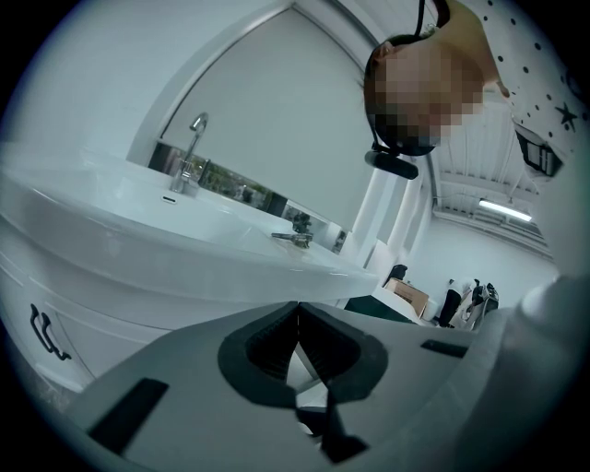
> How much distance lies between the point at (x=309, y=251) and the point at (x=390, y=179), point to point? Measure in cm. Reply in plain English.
A straight line from the point at (x=309, y=251) to the point at (x=390, y=179) would be 128.3 cm long.
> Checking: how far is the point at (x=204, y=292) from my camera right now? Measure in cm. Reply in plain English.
The point at (x=204, y=292) sits 10.7 cm from the camera.
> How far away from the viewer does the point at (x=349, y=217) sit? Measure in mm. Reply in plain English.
The z-distance from the camera to the point at (x=349, y=217) is 1206 mm.
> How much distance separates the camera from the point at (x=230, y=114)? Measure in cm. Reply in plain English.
The point at (x=230, y=114) has a depth from the camera of 53.7 cm.
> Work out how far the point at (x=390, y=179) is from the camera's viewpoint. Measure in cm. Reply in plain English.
The point at (x=390, y=179) has a depth from the camera of 114.5 cm.
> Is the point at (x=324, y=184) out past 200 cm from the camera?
no
